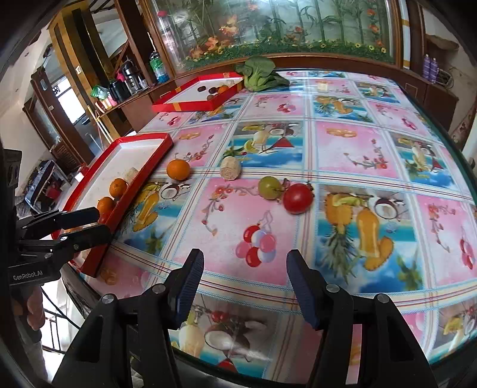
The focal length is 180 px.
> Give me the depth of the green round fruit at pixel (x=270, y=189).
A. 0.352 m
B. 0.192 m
B
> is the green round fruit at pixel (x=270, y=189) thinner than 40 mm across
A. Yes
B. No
A
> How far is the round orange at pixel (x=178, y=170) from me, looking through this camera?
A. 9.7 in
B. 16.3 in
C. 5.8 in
A
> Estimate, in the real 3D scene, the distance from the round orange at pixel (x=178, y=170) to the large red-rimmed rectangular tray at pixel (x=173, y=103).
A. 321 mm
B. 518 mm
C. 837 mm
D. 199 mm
A
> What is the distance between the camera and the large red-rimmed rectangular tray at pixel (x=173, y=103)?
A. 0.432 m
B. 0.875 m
A
